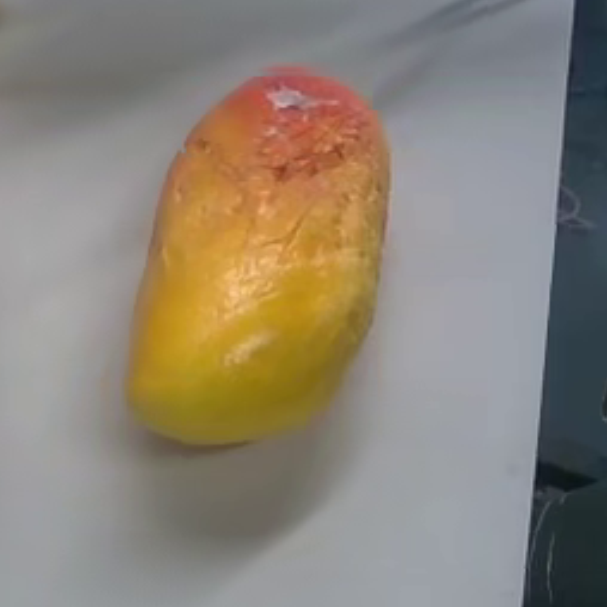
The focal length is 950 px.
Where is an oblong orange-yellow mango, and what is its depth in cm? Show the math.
Position in the image: (259, 290)
Edges: (154, 235), (375, 285)
Span in the image = √((375 − 154)² + (285 − 235)²) = 227 px
Real span ≈ 4.7 cm
Depth = focal length × real span / span in the image = 950 × 4.7 / 227 = 19.7 cm
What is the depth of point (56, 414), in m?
0.216
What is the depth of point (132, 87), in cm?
30.2
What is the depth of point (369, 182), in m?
0.208
